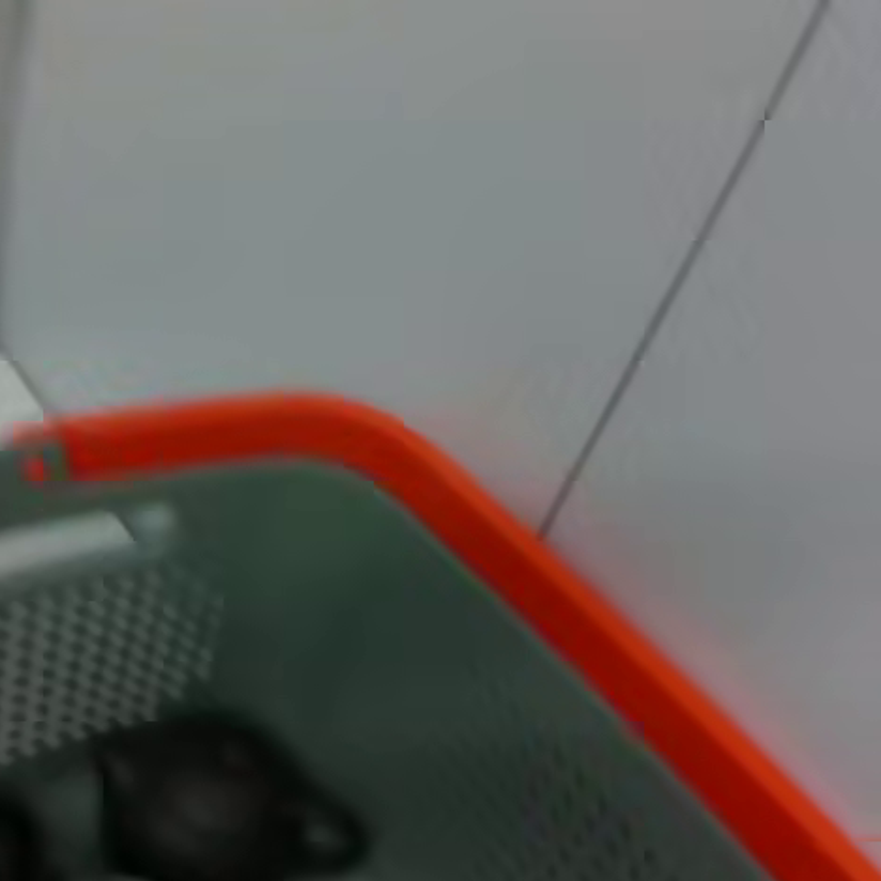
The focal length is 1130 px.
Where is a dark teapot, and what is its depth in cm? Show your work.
Position in the image: (215, 816)
Edge pixels: (102, 819), (331, 796)
Size in pixels = √((331 − 102)² + (819 − 796)²) = 230 px
Real size ≈ 9.0 cm
Distance = focal length × real size ÷ size in pixels = 1130 × 9.0 ÷ 230 = 44.2 cm
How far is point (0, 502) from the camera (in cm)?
35.4
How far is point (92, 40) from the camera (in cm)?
55.5
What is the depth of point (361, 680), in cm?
44.5
